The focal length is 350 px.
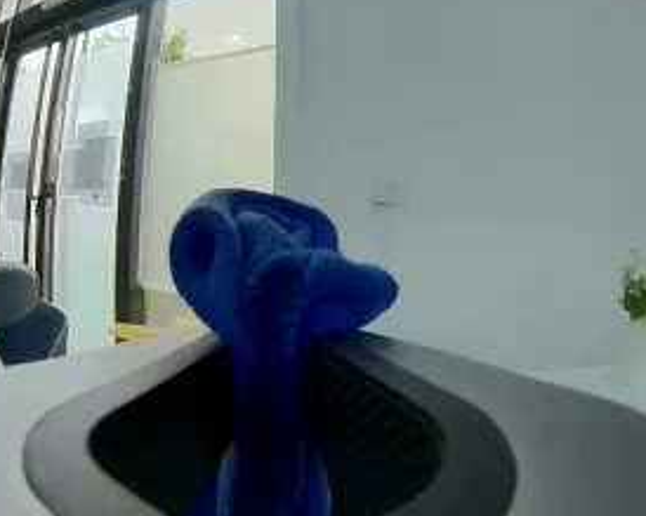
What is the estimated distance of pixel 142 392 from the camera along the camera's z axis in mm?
71

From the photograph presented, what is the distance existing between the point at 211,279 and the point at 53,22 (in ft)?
9.970

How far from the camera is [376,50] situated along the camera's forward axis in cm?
104.9

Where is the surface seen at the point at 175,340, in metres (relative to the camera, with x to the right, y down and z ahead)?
(-0.039, 0.024, 0.096)

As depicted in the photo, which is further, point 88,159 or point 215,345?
point 88,159

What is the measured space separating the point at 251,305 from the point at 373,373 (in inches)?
1.45

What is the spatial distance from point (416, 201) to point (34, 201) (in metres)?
2.320

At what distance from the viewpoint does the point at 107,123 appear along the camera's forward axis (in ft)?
5.694

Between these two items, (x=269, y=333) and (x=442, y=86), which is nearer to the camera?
(x=269, y=333)

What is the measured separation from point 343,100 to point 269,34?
747mm

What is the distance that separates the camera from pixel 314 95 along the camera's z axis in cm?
111.9

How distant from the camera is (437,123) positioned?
104.0 centimetres

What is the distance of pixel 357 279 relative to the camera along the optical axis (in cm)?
10.6

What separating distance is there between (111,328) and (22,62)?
2404 millimetres

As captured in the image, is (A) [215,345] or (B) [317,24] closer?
(A) [215,345]

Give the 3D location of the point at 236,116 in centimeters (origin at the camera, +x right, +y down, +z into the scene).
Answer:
(-40.8, -66.2, 156.4)

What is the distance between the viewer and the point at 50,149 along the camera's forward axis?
6.064 ft

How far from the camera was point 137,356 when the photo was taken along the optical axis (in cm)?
8.3

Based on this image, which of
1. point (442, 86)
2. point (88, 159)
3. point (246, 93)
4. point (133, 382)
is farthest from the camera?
point (88, 159)

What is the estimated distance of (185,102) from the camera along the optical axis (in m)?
1.631

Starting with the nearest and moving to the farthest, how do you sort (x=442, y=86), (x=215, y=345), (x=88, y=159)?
(x=215, y=345) < (x=442, y=86) < (x=88, y=159)

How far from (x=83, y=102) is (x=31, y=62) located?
35.03 inches

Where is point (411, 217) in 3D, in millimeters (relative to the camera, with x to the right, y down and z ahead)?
(273, -116, 1099)
